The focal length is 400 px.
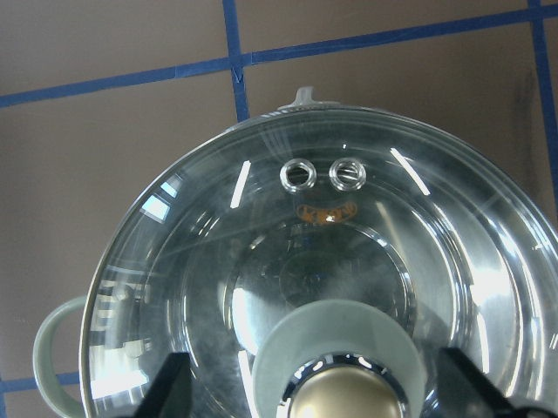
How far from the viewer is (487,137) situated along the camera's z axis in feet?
1.051

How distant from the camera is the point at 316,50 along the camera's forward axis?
1.062ft

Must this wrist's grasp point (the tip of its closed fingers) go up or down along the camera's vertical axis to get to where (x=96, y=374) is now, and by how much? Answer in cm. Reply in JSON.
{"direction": "down", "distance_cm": 2.1}

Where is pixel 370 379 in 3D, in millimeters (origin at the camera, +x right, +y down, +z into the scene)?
(30, 60, 139)

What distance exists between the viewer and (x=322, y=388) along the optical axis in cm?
13.8

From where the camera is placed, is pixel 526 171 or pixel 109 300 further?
pixel 526 171

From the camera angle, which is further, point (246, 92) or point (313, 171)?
point (246, 92)

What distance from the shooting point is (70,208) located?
333 millimetres

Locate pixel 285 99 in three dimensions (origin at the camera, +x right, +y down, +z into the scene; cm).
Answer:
(0.1, -8.6, 32.5)

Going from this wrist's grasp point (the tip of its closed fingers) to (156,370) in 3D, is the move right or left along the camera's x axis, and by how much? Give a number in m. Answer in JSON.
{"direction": "left", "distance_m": 0.080}

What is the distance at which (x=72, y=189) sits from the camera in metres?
0.332

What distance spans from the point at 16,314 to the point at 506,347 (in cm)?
36.4

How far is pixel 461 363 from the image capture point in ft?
0.421

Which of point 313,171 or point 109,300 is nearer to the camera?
point 109,300

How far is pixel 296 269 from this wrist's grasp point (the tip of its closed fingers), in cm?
9.3

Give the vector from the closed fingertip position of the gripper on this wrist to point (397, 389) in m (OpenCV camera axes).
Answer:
(0.029, 0.005, -0.018)

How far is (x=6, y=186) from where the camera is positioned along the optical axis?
334mm

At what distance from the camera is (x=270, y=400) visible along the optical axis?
0.509ft

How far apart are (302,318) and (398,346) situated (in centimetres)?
3.9

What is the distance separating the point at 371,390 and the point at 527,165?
0.263 m

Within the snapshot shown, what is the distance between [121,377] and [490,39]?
350 mm

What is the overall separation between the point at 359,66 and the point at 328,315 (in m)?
0.230

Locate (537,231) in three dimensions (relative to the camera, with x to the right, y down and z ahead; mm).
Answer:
(118, 12, 187)

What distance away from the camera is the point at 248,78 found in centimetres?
32.6

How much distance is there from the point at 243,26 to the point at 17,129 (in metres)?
0.206
